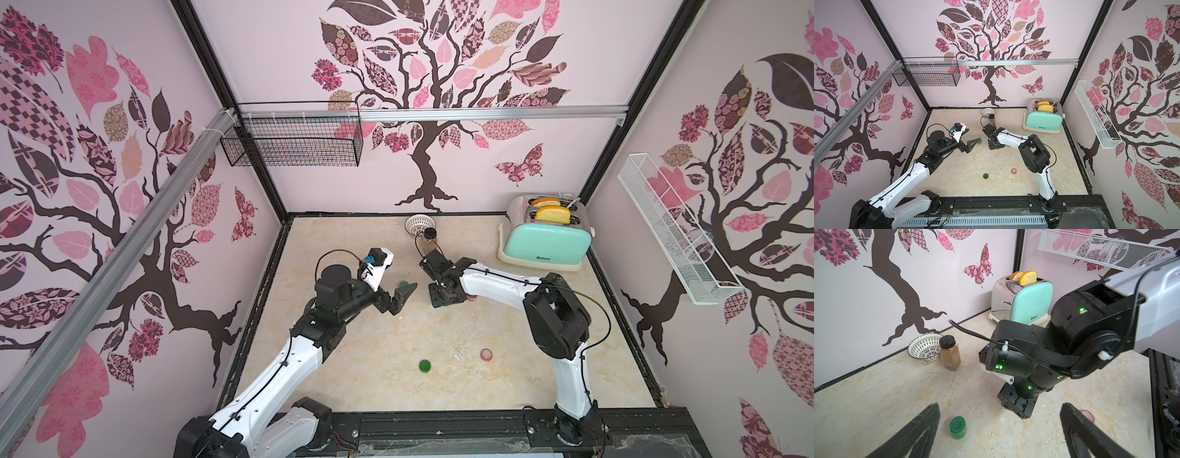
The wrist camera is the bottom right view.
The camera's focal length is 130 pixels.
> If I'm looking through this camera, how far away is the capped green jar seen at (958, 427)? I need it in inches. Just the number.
11
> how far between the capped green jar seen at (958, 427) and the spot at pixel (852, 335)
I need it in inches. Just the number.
16
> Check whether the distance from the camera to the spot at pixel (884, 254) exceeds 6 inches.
yes
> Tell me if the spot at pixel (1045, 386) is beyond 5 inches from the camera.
yes
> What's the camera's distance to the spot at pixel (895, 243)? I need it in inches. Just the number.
15
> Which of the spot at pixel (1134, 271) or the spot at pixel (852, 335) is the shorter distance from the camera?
spot at pixel (1134, 271)
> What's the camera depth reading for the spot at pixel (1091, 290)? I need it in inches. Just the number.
6
